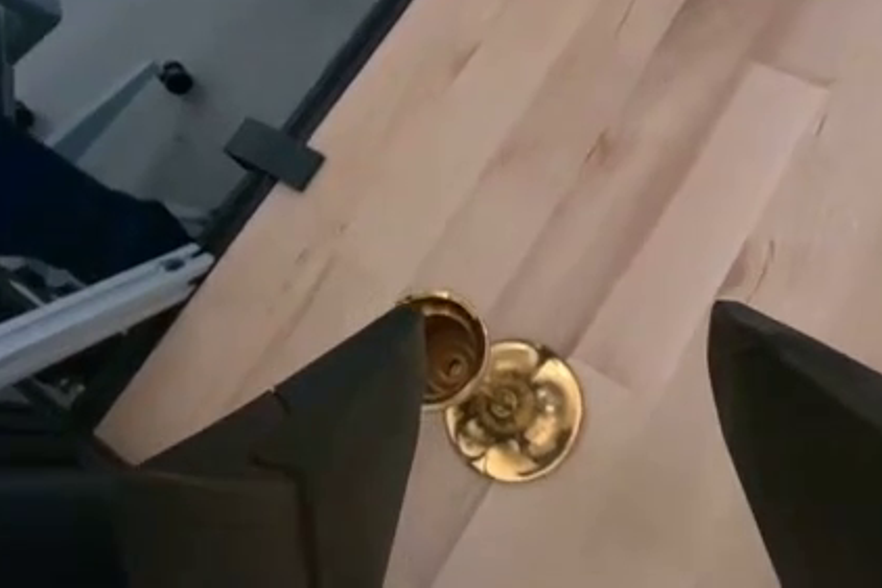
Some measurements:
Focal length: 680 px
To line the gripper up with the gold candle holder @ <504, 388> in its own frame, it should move 1.2 centimeters to the left and 13.6 centimeters down.
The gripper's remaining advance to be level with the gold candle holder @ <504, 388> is 18.1 centimeters.
